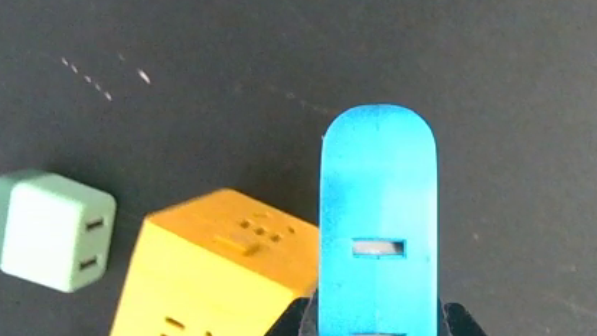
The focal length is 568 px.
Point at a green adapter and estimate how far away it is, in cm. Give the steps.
Location: (49, 231)
Opposite edges: (38, 283), (57, 174)
Size in the image = sqrt((57 - 38)^2 + (283 - 174)^2) = 111 px
Actual size: about 4.6 cm
Depth = focal length * actual size / size in the image = 568 * 4.6 / 111 = 23.5 cm
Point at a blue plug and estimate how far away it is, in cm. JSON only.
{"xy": [377, 220], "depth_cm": 7.8}
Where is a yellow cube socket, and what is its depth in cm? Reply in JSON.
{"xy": [202, 306], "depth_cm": 17.8}
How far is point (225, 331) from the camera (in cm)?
17.7
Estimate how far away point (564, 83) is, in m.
0.203
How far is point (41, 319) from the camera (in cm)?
26.9
